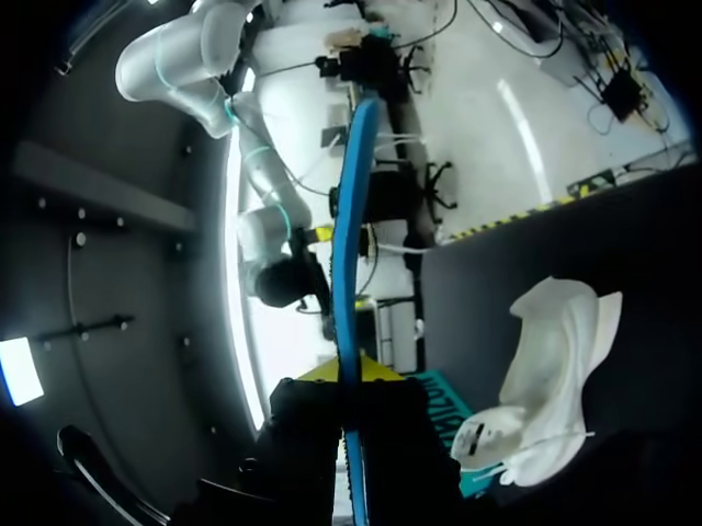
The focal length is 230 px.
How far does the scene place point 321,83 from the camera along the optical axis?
9.872ft

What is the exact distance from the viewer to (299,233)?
33.9 cm

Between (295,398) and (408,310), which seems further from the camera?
(408,310)

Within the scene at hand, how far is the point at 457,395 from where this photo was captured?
0.482m

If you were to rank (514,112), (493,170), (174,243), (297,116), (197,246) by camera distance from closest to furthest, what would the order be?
(514,112) < (493,170) < (174,243) < (197,246) < (297,116)

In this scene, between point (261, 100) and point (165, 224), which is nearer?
point (165, 224)

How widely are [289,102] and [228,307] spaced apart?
11.032ft

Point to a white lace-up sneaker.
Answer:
(546,373)

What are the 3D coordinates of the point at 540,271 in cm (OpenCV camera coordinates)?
(24.8, 0.2, 23.4)

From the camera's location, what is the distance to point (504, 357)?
313 millimetres

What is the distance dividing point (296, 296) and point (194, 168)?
3.671 m

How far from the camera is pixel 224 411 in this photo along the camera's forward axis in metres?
2.706

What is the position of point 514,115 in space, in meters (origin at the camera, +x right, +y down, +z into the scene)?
(0.919, -0.878, 0.851)

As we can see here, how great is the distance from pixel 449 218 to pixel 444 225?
120 millimetres

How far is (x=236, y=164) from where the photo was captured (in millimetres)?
2717

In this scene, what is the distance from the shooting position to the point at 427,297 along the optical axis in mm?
728

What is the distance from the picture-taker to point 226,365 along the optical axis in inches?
110.74

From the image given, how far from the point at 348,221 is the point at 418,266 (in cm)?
280.8
